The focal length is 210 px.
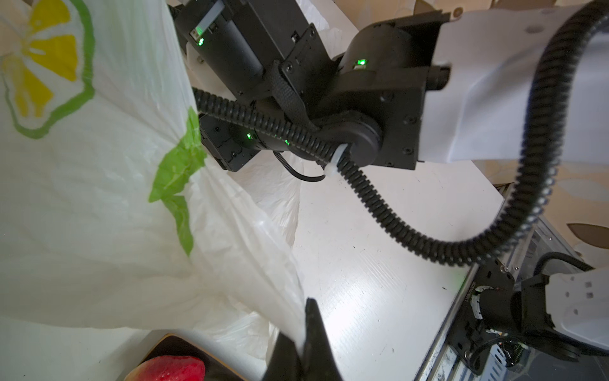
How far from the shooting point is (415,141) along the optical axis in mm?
116

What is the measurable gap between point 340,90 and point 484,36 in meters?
0.07

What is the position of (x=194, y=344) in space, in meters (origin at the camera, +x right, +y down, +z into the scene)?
(-0.128, 0.168, 0.248)

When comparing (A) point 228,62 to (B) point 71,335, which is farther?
(B) point 71,335

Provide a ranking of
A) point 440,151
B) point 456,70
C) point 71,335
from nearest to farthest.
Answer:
point 456,70 → point 440,151 → point 71,335

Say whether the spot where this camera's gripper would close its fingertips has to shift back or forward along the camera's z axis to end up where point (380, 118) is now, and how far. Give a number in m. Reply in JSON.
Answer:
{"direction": "forward", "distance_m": 0.020}

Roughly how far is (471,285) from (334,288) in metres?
0.28

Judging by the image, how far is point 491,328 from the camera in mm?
357

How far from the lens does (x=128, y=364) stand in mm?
239

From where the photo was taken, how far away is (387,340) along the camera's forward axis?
1.074ft

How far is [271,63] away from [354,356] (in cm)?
35.9

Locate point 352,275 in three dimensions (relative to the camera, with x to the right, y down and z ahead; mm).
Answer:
(78, 127, 341)

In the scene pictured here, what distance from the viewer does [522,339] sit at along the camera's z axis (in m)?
0.31

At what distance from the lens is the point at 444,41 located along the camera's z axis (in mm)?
100

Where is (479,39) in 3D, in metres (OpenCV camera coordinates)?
(0.078, -0.063, 0.094)

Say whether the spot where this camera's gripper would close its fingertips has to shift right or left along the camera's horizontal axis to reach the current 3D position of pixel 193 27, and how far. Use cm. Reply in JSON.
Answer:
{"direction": "left", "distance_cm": 6.3}

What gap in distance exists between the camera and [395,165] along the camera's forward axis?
0.445 ft

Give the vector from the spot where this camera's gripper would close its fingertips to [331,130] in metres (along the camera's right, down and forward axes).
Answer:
(0.016, -0.082, 0.022)

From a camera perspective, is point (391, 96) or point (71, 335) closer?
point (391, 96)

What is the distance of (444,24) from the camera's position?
0.11 m

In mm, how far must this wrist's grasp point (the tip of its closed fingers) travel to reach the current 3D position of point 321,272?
246

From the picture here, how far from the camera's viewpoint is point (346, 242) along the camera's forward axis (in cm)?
35.5

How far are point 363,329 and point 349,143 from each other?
1.011 ft

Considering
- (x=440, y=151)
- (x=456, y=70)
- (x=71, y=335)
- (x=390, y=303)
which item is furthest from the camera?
(x=390, y=303)

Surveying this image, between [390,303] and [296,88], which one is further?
[390,303]

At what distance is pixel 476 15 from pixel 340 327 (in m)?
0.34

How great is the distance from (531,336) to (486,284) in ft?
0.40
